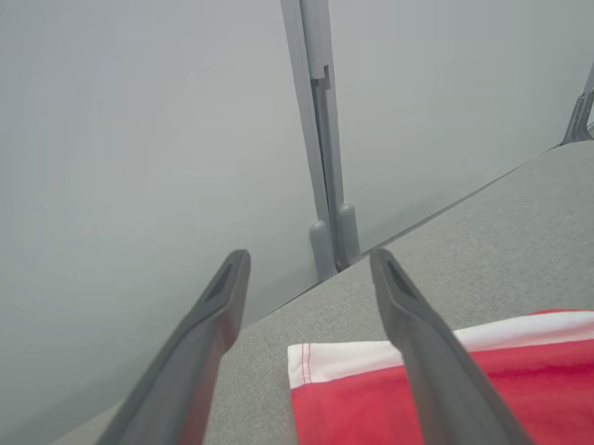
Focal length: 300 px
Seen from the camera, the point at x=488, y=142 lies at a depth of 73 centimeters.
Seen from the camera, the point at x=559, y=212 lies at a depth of 30 centimeters.
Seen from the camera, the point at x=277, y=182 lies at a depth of 49 centimeters.
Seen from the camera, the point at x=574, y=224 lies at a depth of 29 centimeters.
